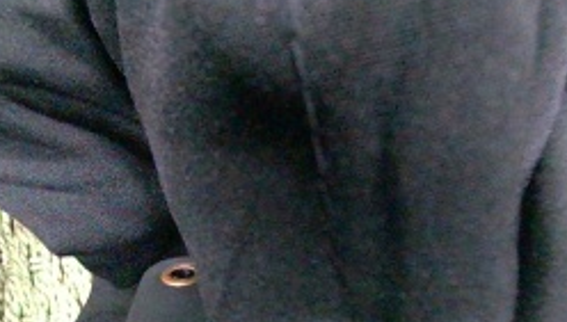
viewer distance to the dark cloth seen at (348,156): 5 centimetres.
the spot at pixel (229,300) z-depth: 6 centimetres.
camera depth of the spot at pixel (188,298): 8 centimetres.
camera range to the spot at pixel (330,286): 6 centimetres.
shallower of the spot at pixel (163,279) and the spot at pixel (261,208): The spot at pixel (261,208).
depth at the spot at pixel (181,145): 6 centimetres.
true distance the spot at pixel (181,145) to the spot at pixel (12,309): 18 centimetres.
